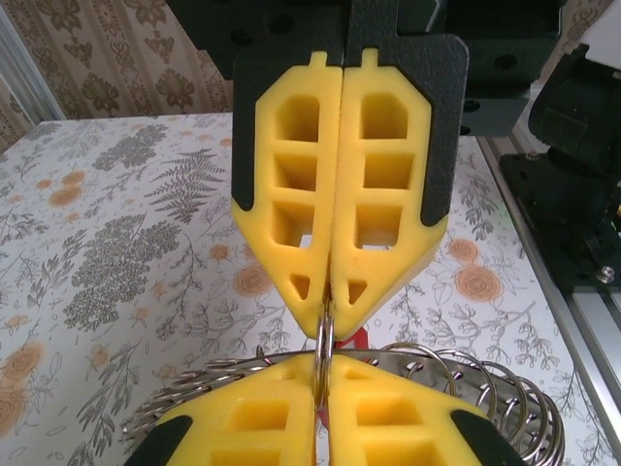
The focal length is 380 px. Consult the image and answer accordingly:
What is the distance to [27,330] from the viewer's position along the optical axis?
0.336 m

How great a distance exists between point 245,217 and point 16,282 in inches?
16.11

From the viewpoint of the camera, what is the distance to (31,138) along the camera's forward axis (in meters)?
0.613

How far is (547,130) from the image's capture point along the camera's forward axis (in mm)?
314

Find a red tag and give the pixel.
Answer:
[358, 339]

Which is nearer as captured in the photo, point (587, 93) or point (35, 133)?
point (587, 93)

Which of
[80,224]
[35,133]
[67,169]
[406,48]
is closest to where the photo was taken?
[406,48]

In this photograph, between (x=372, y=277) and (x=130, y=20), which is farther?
(x=130, y=20)

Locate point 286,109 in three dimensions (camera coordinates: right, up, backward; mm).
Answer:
(-6, 29, -88)

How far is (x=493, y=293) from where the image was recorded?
0.323m

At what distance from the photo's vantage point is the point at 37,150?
57.8cm

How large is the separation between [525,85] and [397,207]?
0.067 m

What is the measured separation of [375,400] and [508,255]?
32.9 centimetres

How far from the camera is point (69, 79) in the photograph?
0.660 metres

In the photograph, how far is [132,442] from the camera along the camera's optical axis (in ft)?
0.856

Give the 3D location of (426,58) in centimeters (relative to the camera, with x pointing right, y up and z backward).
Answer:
(2.3, 3.6, -7.8)

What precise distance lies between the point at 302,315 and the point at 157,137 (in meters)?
0.567

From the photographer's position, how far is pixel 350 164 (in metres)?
0.084
